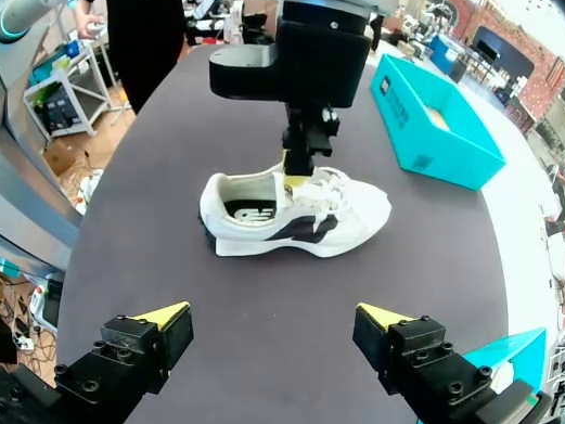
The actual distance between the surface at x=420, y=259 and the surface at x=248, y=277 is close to 305 mm.
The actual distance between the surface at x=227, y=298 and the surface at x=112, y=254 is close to 212 mm.
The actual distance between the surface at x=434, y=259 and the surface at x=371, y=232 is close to 174 mm.
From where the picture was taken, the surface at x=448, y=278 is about 346 mm away.
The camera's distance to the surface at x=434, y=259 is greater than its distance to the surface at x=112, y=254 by 65 mm.
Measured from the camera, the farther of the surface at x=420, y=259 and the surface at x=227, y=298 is the surface at x=420, y=259.
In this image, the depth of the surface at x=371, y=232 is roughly 324 mm.
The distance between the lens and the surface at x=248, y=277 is 314 mm.
